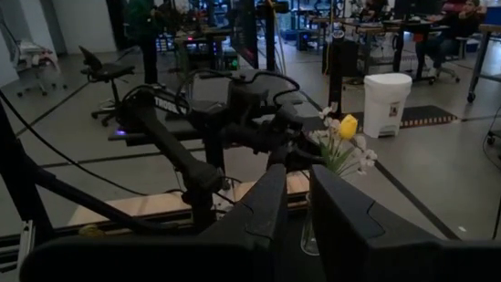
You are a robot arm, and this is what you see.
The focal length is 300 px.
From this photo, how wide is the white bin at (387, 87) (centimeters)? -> 36.9 centimeters
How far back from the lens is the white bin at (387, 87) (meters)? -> 2.808 meters
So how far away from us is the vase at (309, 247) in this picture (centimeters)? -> 68.4 centimeters
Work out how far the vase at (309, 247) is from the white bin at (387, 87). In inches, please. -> 96.3 inches
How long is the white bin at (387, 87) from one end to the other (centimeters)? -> 61.8 centimeters
